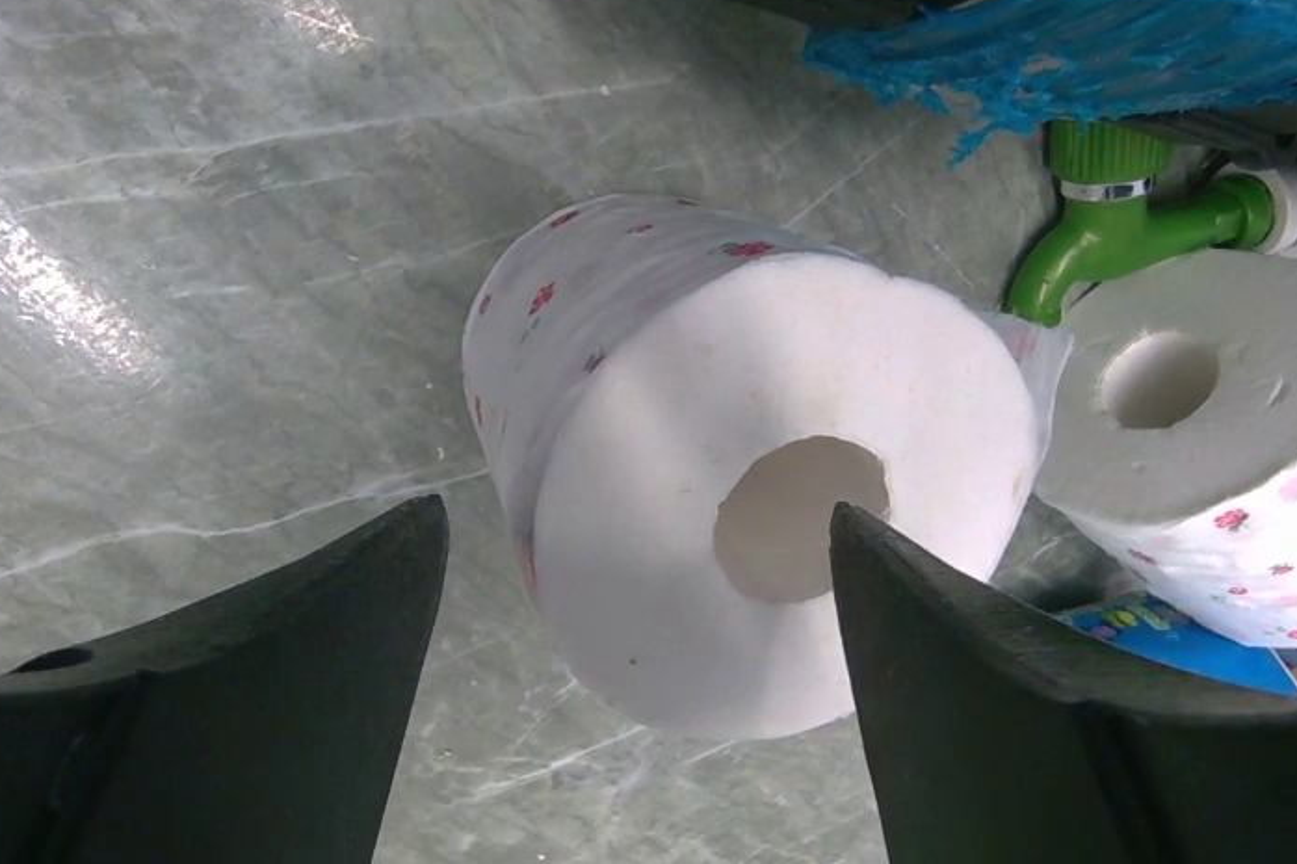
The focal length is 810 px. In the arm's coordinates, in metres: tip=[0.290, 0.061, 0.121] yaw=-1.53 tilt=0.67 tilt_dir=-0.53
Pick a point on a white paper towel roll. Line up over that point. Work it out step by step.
White paper towel roll: pixel (721, 381)
Spot straight below the gripper: (635, 517)
Offset right in the image ~ 0.014 m
Offset up in the image ~ 0.025 m
Image right, in the arm's axes = (cos(yaw), sin(yaw)) = (cos(-1.53), sin(-1.53)) = (0.041, -0.999)
Image up, in the arm's axes = (-sin(yaw), cos(yaw)) = (0.999, 0.041)
Move = offset right * image right + offset up * image up = 0.014 * (0.041, -0.999) + 0.025 * (0.999, 0.041) = (0.026, -0.013) m
New position = tip + move = (0.290, 0.061) + (0.026, -0.013) = (0.316, 0.048) m
Length of the move = sqrt(0.026**2 + (-0.013)**2) = 0.029 m
Already lined up (within 0.02 m)? 0.029 >= 0.02, so no
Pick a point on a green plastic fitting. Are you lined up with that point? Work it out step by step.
Green plastic fitting: pixel (1112, 236)
Spot straight below the gripper: (635, 517)
Offset right in the image ~ 0.208 m
Offset up in the image ~ 0.036 m
Image right, in the arm's axes = (cos(yaw), sin(yaw)) = (cos(-1.53), sin(-1.53)) = (0.041, -0.999)
Image up, in the arm's axes = (-sin(yaw), cos(yaw)) = (0.999, 0.041)
Move = offset right * image right + offset up * image up = 0.208 * (0.041, -0.999) + 0.036 * (0.999, 0.041) = (0.044, -0.206) m
New position = tip + move = (0.290, 0.061) + (0.044, -0.206) = (0.334, -0.145) m
Length of the move = sqrt(0.044**2 + (-0.206)**2) = 0.211 m
Lined up (within 0.02 m)? 0.211 >= 0.02, so no
